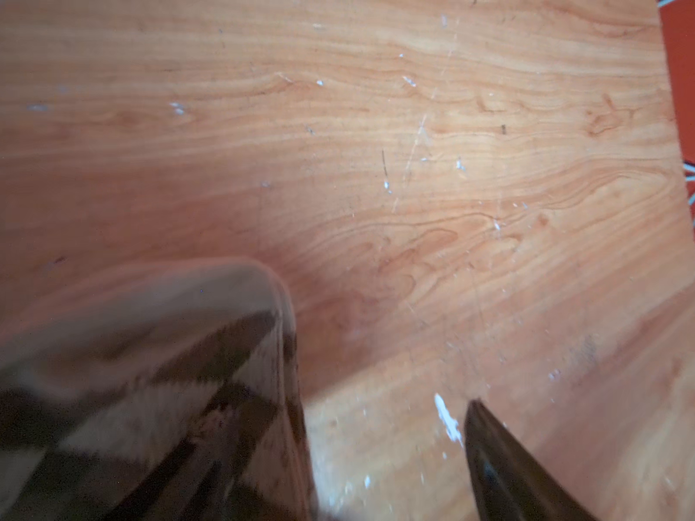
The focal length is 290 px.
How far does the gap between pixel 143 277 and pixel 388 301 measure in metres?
0.10

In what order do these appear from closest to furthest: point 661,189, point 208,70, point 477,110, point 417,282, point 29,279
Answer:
point 29,279 → point 208,70 → point 417,282 → point 477,110 → point 661,189

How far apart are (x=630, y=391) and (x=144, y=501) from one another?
32.7 centimetres

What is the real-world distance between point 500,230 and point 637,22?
0.955 ft

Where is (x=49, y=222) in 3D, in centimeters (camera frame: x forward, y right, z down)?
(8.5, -8.8, -1.1)

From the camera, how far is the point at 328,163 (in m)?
0.12

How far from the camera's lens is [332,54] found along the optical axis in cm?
12.8

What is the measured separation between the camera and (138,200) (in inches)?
3.73

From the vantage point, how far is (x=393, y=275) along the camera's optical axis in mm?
139

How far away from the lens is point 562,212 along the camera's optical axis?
0.20m

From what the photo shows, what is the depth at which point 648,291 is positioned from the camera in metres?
0.26

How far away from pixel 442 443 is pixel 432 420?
0.046 ft

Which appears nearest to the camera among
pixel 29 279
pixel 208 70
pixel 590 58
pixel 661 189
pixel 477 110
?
pixel 29 279

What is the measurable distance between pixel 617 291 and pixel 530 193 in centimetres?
12.7

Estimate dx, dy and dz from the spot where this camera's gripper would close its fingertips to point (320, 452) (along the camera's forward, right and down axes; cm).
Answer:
(2.5, -1.0, 2.5)

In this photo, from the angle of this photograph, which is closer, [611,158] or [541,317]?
[541,317]

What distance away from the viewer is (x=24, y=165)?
0.271ft

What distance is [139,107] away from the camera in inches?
3.74

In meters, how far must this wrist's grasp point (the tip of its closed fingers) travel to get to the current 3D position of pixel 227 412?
0.04

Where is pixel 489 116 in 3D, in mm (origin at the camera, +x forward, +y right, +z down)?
(174, 85, -81)

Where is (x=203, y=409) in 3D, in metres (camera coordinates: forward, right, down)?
(0.094, -0.046, 0.044)

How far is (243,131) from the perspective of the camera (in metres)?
0.11

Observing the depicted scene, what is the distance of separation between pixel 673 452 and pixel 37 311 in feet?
1.49

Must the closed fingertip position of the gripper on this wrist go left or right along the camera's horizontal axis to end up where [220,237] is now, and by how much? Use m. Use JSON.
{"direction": "left", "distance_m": 0.045}

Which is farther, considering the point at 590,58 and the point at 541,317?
the point at 590,58

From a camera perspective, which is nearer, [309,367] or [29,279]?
[29,279]

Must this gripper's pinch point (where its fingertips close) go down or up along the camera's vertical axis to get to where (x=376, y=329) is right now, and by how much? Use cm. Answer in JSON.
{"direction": "up", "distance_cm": 1.9}
